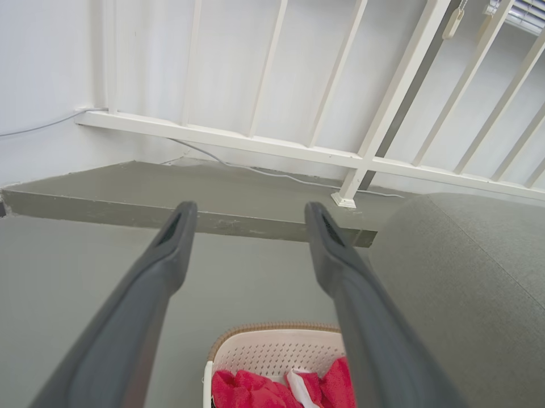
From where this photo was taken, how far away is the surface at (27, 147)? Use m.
0.591 m
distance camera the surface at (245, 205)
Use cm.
84.4 cm
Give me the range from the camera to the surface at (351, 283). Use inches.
2.9 in
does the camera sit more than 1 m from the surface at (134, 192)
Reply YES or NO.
NO
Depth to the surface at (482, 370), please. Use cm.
44.2 cm
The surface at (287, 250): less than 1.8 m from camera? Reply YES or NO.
YES
